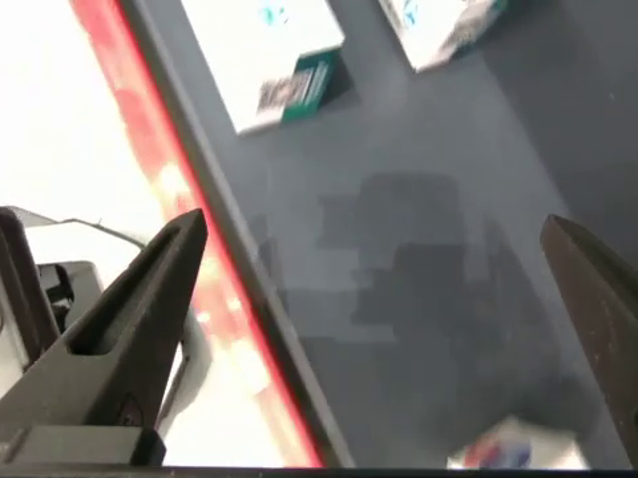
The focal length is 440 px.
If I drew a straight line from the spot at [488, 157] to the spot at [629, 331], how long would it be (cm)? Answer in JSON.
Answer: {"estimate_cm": 15.6}
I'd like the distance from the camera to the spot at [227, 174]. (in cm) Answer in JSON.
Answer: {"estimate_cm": 19.6}
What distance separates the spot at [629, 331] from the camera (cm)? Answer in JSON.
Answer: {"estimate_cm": 8.2}
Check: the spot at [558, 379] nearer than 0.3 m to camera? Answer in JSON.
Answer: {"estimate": true}
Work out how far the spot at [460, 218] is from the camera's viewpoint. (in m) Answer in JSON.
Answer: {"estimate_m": 0.212}
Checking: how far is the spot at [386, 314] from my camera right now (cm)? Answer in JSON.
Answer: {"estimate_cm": 19.4}
